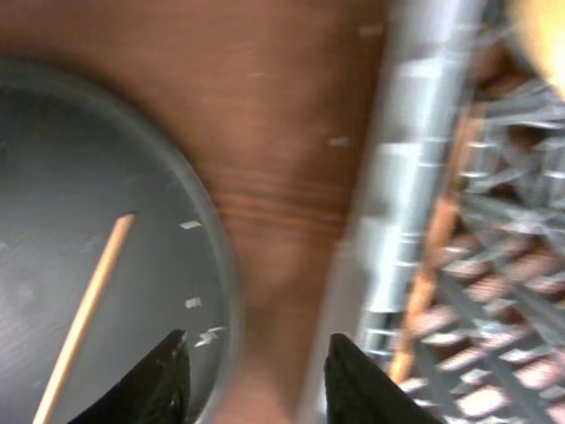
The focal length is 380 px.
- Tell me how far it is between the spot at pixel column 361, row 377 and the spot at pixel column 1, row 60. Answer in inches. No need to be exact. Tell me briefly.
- 13 inches or so.
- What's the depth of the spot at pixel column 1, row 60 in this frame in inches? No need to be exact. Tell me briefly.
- Close to 11 inches.
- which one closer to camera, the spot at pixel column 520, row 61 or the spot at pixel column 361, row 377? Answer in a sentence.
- That's the spot at pixel column 361, row 377.
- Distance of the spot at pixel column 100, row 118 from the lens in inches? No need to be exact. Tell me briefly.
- Roughly 11 inches.
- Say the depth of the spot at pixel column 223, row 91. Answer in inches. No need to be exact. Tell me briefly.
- Maybe 11 inches.
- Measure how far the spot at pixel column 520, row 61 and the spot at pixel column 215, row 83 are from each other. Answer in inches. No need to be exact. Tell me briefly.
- approx 8 inches
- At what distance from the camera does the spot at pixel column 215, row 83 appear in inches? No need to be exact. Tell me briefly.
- Roughly 11 inches from the viewpoint.
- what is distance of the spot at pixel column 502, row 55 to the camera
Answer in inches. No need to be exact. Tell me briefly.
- About 10 inches from the camera.
